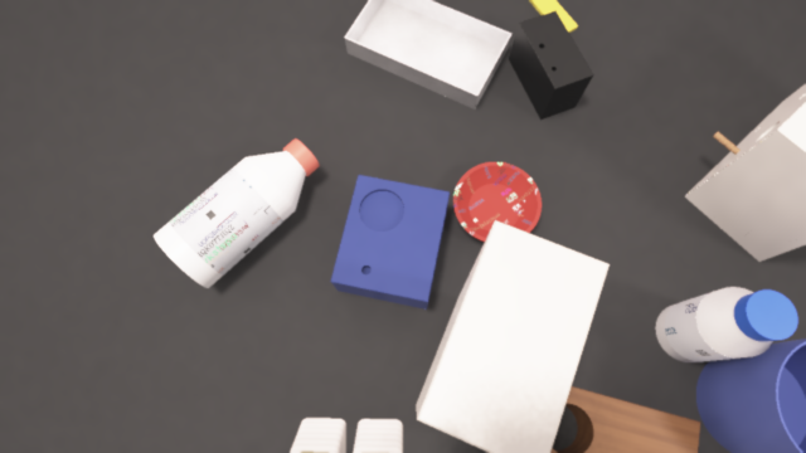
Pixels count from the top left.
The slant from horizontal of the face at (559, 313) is 0 deg.
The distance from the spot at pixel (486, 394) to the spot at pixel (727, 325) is 21 centimeters.
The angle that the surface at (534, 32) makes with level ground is 1 deg.
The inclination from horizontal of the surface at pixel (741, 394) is 89 deg.
